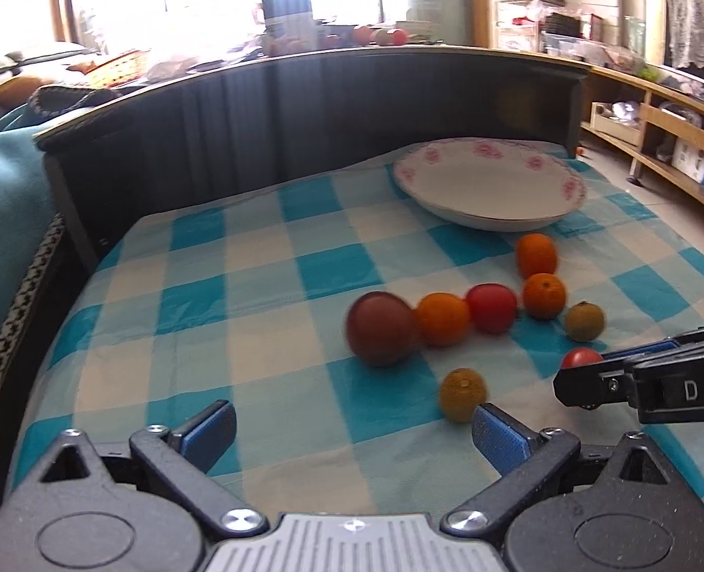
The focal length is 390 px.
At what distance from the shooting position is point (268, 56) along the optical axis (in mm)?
545

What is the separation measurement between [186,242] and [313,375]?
0.21m

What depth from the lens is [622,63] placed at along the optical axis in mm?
1083

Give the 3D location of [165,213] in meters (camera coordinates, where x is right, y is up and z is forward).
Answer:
(-0.201, 0.081, 0.377)

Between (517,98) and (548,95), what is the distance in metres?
0.05

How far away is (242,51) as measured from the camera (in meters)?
0.69

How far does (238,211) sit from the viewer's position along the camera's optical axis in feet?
1.20

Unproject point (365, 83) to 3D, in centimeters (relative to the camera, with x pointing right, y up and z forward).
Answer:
(1.3, 20.3, 34.6)

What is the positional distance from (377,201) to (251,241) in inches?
4.90

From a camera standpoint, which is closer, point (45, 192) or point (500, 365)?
point (500, 365)

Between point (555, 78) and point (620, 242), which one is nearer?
point (620, 242)

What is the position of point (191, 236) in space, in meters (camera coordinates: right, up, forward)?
(-0.153, 0.050, 0.345)

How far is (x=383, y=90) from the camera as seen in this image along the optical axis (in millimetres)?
356

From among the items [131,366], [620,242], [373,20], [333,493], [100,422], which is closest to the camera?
[333,493]

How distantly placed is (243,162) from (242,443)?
0.949 feet

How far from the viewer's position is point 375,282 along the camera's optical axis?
0.27 metres

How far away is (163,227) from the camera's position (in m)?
0.36

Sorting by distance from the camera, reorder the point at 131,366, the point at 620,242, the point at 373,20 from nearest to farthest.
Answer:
the point at 131,366 < the point at 620,242 < the point at 373,20

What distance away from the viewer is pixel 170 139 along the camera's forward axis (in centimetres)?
33.3

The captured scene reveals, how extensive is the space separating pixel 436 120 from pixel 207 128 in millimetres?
242

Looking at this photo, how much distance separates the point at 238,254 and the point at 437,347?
0.19 metres

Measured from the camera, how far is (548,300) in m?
0.22

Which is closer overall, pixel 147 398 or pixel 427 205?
pixel 147 398
